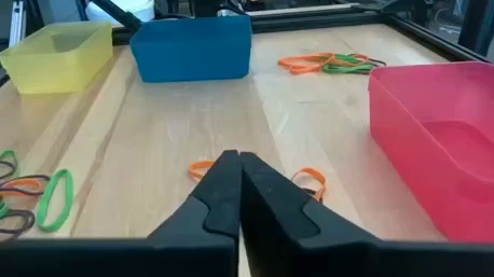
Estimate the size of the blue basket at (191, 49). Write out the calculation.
Actual span ≈ 17.3 cm
Edge pixels: (133, 52), (250, 46)
Span in the image = √((250 − 133)² + (52 − 46)²) = 117 px
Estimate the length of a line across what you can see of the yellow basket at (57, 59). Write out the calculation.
Actual span ≈ 18.2 cm
Edge pixels: (0, 61), (111, 55)
Span in the image = √((111 − 0)² + (61 − 55)²) = 111 px
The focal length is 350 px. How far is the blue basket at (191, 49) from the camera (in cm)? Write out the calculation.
Distance = focal length × actual span / span in the image = 350 × 17.3 / 117 = 51.8 cm
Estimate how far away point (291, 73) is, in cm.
53.4
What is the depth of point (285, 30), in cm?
72.2
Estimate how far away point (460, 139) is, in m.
0.36
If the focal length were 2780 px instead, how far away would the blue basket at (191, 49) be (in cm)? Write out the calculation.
Distance = focal length × actual span / span in the image = 2780 × 17.3 / 117 = 411.1 cm
